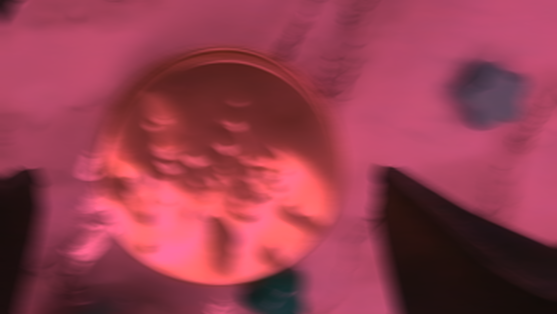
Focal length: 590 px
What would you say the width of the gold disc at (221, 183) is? 82 mm.
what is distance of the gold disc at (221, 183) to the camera 196 mm.
